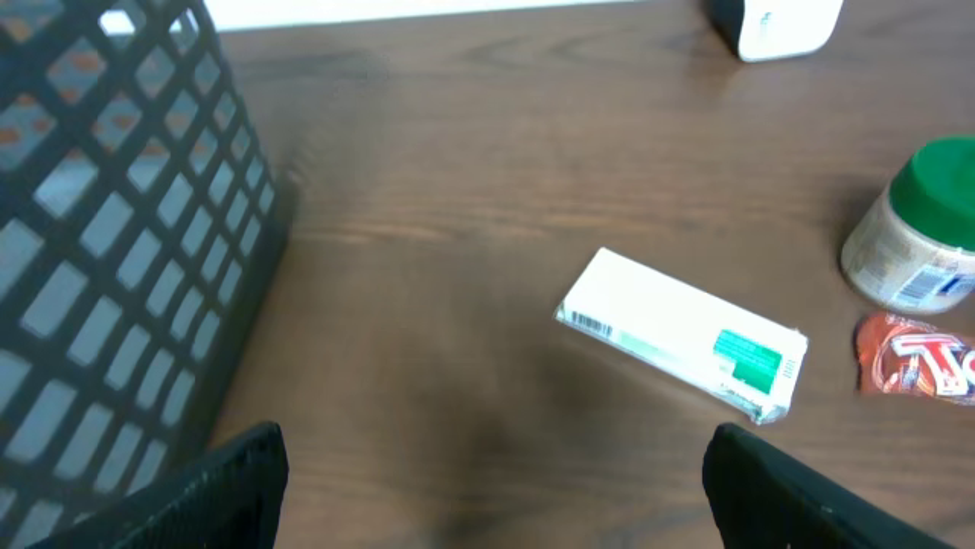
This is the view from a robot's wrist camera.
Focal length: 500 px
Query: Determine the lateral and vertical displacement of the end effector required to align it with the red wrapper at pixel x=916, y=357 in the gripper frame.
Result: Right by 23.1 centimetres / down by 8.5 centimetres
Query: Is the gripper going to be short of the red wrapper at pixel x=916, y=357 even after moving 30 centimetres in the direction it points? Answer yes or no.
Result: No
